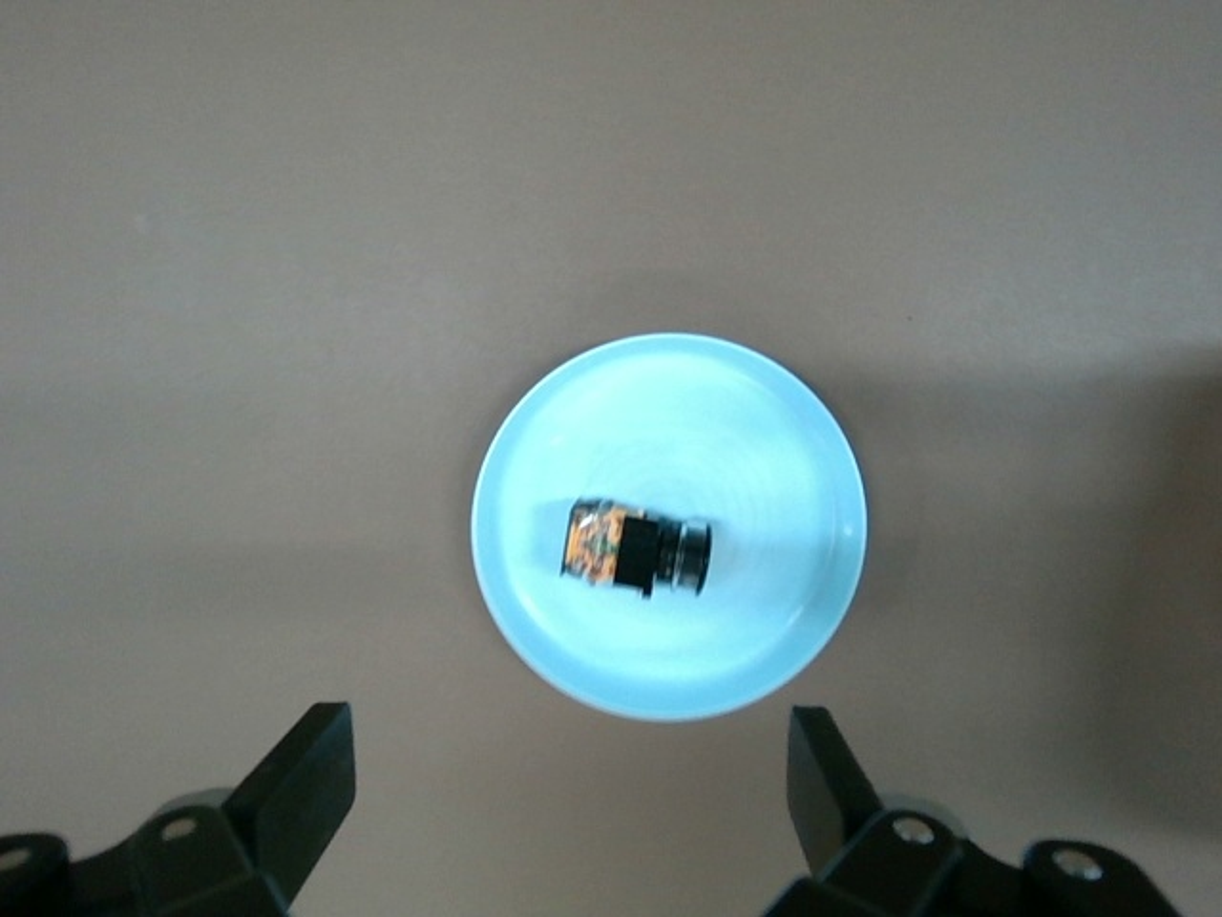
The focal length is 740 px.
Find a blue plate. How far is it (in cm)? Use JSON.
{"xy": [673, 425], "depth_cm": 35.5}
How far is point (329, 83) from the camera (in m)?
0.339
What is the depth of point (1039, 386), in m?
0.356
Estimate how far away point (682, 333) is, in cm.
33.7
